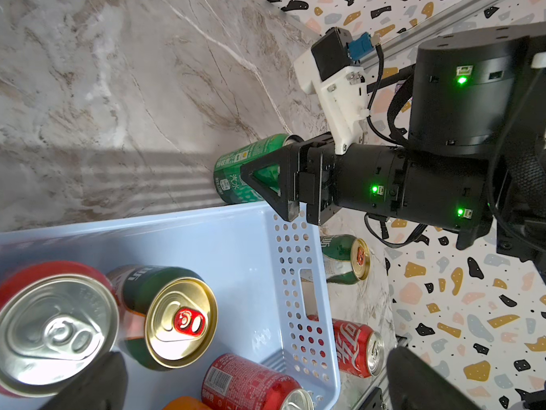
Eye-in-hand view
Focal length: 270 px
Q: Depth of the spot at [260, 83] from the viewer?
A. 143 millimeters
B. 434 millimeters
C. 249 millimeters
A: B
Q: Tell me the distance from the camera to the spot at [507, 335].
A. 300 millimeters
B. 634 millimeters
A: B
Q: Need to know the nearer one: the spot at [296, 399] or the spot at [409, 335].
A. the spot at [409, 335]
B. the spot at [296, 399]
A: B
Q: Distance of the spot at [51, 88] from the lens?
A. 466 millimeters
B. 228 millimeters
C. 953 millimeters
D. 111 millimeters
A: B
